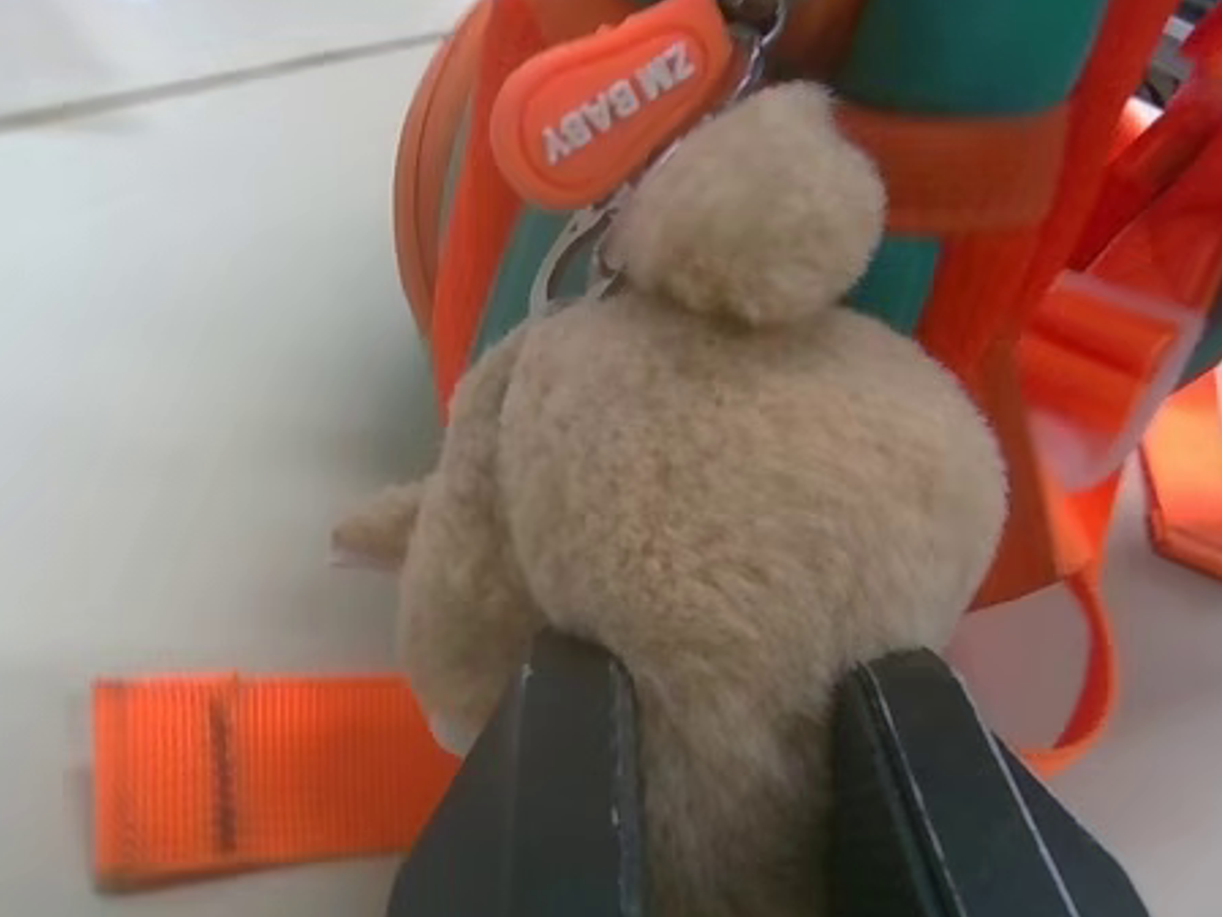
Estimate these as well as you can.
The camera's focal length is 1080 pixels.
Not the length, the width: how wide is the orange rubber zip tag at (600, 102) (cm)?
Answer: 1.1 cm.
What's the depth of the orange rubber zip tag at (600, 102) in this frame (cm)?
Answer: 8.9 cm.
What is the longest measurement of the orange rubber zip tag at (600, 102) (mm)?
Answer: 23 mm.
